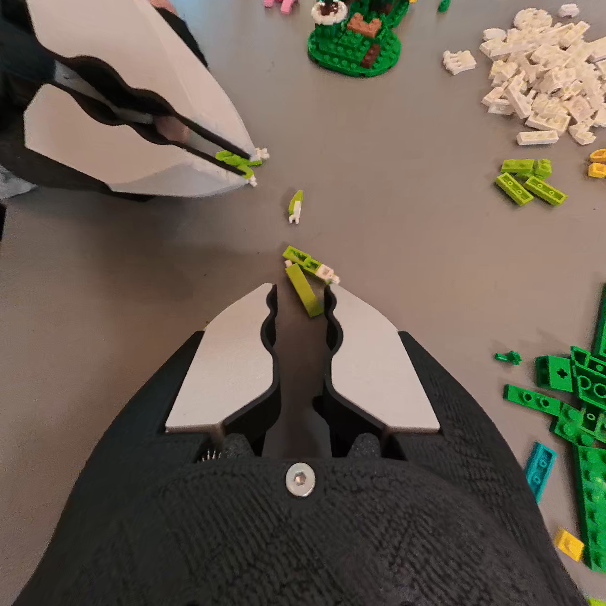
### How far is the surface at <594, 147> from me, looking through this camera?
Approx. 175 mm

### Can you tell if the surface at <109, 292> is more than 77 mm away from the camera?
Yep

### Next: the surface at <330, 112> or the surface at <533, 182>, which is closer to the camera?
The surface at <533, 182>

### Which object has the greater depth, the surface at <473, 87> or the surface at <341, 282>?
The surface at <473, 87>

